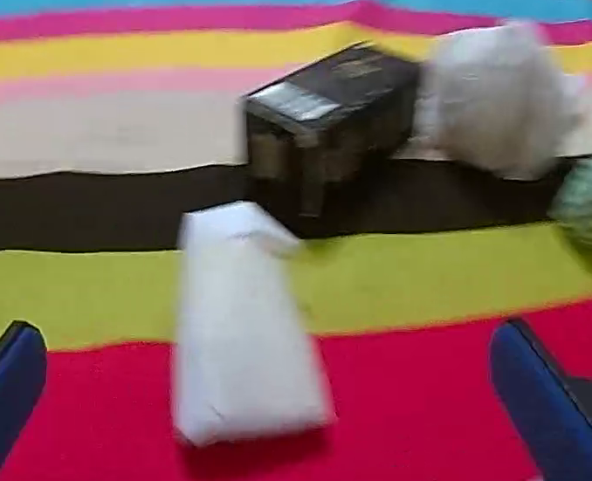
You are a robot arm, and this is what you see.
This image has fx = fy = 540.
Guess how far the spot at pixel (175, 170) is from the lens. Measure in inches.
9.0 in

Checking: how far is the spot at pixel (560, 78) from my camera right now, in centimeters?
21.6 cm

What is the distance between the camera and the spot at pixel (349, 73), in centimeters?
22.2 cm

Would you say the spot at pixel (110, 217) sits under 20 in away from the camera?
Yes

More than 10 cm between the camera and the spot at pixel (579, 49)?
Yes

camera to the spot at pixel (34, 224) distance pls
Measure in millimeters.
199 mm

